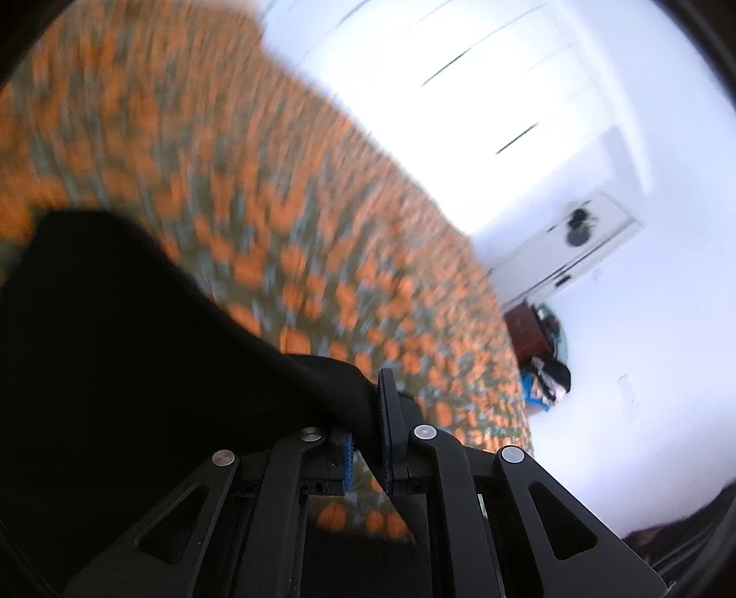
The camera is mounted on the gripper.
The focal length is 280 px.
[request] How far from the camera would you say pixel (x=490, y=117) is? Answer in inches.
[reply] 67.2 in.
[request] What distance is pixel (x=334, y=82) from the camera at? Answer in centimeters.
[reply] 157.4 cm.
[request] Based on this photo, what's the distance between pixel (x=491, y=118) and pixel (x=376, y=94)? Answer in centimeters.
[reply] 91.9 cm.
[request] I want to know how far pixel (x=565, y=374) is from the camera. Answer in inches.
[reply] 65.0 in.
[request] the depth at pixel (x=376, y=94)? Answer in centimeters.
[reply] 165.4 cm.
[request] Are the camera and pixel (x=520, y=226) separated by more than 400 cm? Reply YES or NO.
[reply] NO.
